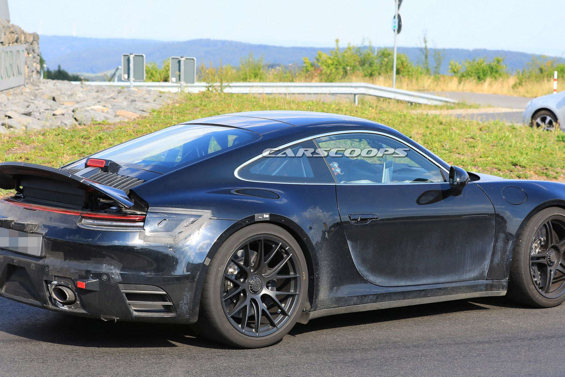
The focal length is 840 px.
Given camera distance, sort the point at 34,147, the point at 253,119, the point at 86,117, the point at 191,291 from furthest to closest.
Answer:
the point at 86,117 > the point at 34,147 > the point at 253,119 > the point at 191,291

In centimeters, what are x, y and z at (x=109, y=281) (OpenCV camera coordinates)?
(-97, 52, 470)

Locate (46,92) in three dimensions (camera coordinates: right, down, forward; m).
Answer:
(-5.19, -2.12, 18.46)

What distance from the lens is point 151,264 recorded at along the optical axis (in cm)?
472

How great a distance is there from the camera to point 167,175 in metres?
4.99

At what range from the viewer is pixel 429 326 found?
584 centimetres

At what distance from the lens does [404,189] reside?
5.67m

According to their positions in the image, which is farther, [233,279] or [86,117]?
[86,117]

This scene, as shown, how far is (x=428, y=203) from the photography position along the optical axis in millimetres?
5720

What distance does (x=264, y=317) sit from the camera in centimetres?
516

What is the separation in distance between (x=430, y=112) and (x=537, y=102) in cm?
364

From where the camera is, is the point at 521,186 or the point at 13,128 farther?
the point at 13,128

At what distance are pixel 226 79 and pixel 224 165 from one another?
20770mm

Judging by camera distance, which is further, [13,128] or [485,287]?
[13,128]

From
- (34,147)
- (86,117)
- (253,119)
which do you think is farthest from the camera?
(86,117)

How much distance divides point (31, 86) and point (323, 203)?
1579 cm

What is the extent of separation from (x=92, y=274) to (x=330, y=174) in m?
1.66

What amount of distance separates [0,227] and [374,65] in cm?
3097

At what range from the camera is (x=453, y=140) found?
13918 mm

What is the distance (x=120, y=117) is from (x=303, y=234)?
1068 cm

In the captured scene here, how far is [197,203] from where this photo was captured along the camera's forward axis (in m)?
4.89

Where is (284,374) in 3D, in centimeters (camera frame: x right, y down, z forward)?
(1, 103, 469)

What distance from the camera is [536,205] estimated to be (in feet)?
20.2
